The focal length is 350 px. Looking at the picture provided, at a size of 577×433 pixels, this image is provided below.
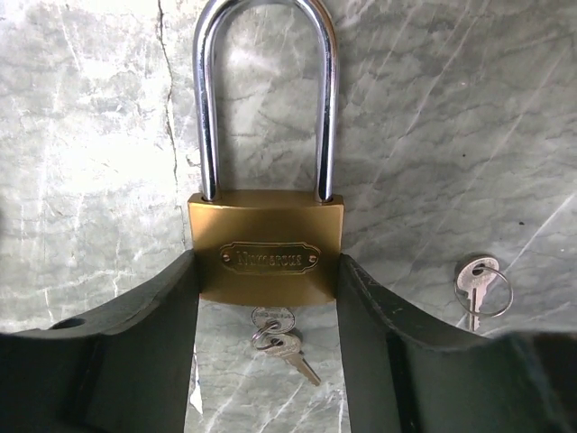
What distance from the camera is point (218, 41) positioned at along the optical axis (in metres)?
0.114

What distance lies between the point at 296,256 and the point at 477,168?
0.251 feet

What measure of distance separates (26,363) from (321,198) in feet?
0.336

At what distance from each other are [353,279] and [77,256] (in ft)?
0.392

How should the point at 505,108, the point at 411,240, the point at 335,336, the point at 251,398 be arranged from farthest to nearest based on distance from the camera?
the point at 251,398 → the point at 411,240 → the point at 505,108 → the point at 335,336

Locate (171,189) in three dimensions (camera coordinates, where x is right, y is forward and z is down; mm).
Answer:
(-45, 138, -11)

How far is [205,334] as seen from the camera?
0.375 feet

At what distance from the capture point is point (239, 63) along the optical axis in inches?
4.63

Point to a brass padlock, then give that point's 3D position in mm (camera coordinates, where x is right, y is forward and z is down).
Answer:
[268, 230], at (-7, 130, 4)

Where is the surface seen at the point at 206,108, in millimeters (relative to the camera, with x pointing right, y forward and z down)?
(-28, 122, -38)

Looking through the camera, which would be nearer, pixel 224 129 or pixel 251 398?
pixel 224 129

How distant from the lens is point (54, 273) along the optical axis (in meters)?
0.157

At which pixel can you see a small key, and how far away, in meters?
[270,320], 0.168 meters

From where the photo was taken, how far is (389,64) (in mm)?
117

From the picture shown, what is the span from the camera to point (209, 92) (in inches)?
4.77

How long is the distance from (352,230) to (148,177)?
84 millimetres

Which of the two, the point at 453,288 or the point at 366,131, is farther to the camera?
the point at 453,288

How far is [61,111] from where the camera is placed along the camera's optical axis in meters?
0.125

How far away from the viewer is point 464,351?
0.037 meters
